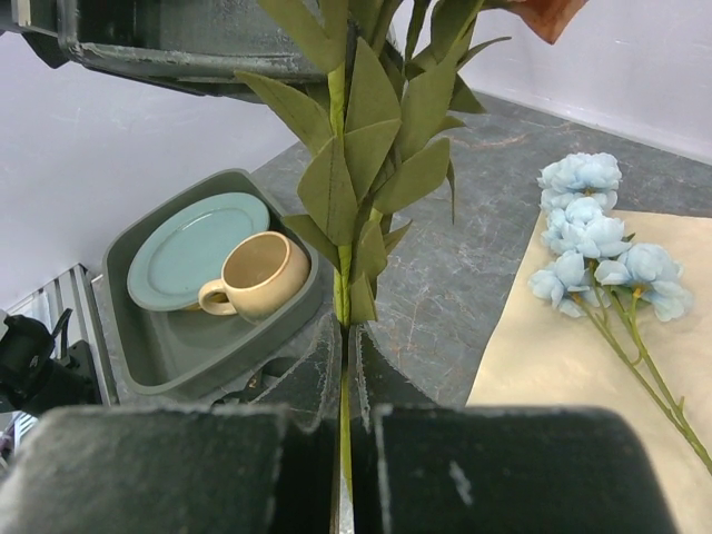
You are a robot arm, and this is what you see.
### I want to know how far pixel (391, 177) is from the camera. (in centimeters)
It's 12.4 cm away.

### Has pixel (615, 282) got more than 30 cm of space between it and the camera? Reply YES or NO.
YES

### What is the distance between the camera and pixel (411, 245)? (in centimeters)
55.2 cm or so.

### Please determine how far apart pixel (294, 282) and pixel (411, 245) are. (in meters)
~0.164 m

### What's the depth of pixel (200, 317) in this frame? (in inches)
Approximately 22.8 in.

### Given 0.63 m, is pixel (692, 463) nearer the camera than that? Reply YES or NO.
YES

